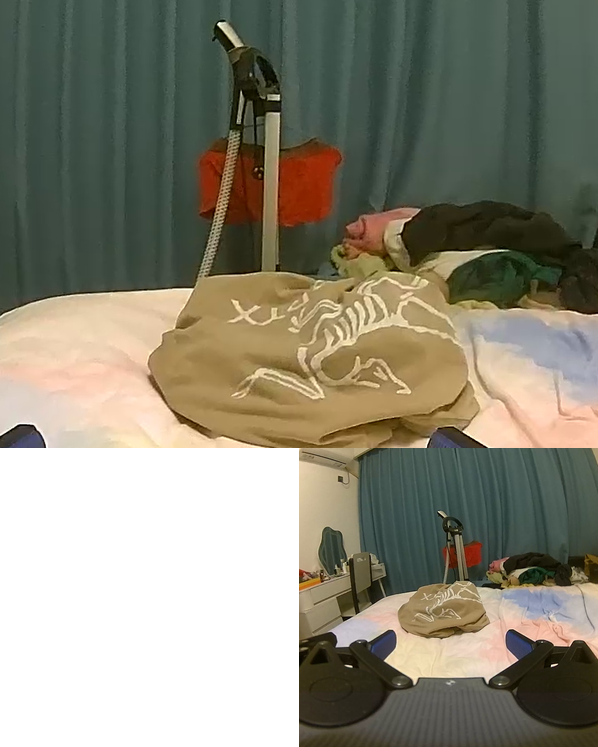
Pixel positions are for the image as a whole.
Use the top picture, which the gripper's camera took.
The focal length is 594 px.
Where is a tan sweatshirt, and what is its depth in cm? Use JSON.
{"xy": [312, 362], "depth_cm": 50.8}
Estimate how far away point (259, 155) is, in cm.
128.5
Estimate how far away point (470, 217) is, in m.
1.37
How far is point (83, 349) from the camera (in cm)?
66.3
